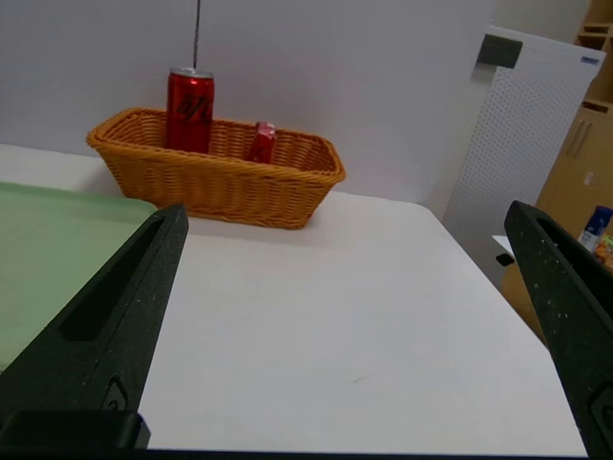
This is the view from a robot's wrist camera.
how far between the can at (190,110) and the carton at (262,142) 0.107 metres.
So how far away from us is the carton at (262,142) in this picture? 0.563 metres.
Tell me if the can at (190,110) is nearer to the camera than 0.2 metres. No.
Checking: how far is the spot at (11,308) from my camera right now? 0.303 metres.
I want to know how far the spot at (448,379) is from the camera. 0.319 metres.
